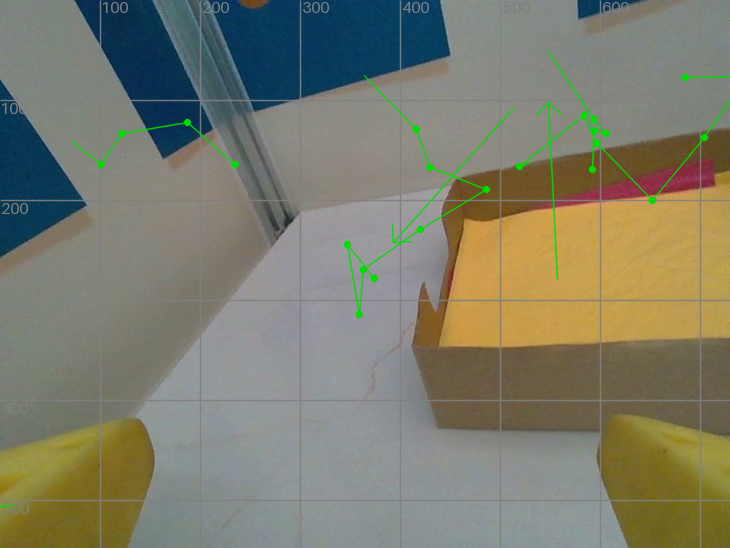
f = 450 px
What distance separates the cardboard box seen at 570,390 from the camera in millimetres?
About 196mm from the camera.
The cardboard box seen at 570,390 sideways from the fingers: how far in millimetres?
88mm to the right, more or less.
